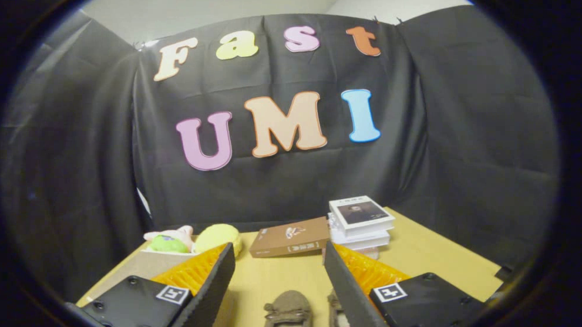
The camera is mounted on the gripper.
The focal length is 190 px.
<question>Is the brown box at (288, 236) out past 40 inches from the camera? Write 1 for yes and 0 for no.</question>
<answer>0</answer>
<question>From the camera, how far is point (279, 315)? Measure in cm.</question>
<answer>Estimated at 24.5 centimeters.</answer>
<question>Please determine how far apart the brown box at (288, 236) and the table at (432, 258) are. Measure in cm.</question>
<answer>Around 48.4 centimeters.</answer>
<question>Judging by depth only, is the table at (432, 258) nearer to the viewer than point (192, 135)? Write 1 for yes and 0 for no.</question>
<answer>1</answer>
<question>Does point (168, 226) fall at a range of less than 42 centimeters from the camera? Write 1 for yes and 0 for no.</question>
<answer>0</answer>
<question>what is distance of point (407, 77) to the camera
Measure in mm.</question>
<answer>Close to 895 millimeters.</answer>
